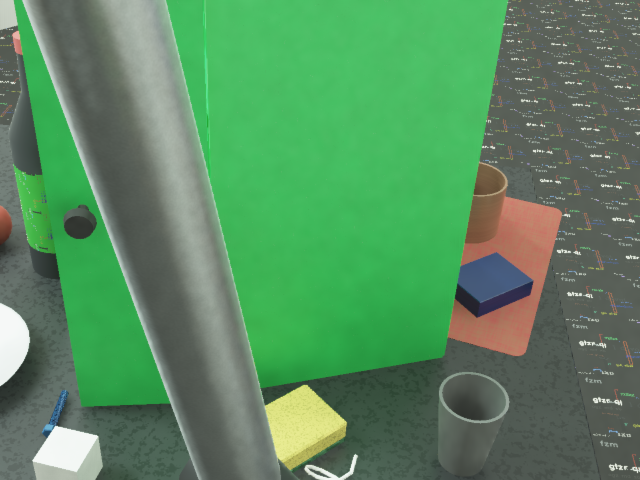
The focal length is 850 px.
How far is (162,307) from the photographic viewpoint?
470 mm

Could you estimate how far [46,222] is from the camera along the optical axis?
0.998 metres

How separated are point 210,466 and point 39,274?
0.558 m

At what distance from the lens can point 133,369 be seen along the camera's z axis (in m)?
0.853

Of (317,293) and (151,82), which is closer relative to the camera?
(151,82)

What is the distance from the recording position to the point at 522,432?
2.889 feet

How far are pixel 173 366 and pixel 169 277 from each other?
0.078 m

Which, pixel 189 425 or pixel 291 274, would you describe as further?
pixel 291 274

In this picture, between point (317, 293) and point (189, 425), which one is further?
point (317, 293)

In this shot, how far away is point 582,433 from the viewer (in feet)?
2.898

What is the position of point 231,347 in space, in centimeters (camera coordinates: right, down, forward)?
(-5.3, 6.4, 51.1)

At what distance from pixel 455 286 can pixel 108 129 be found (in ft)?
1.912

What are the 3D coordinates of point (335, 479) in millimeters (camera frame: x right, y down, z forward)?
(15, 230, 817)

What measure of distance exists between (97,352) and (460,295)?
44.2 cm

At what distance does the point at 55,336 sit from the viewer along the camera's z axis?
37.99 inches

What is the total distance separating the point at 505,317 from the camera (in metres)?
1.028

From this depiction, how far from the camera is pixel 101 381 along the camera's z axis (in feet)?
2.817
